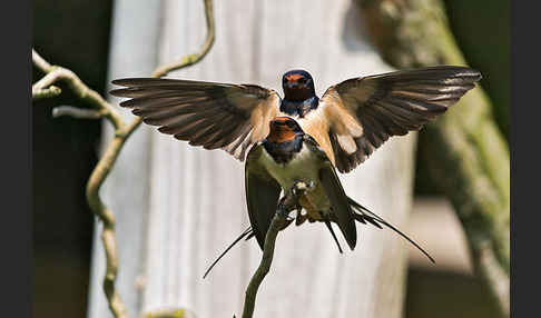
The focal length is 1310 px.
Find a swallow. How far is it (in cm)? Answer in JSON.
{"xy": [317, 116], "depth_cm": 112.0}
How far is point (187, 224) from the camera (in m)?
1.474
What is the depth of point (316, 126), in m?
1.118
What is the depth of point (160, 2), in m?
1.533
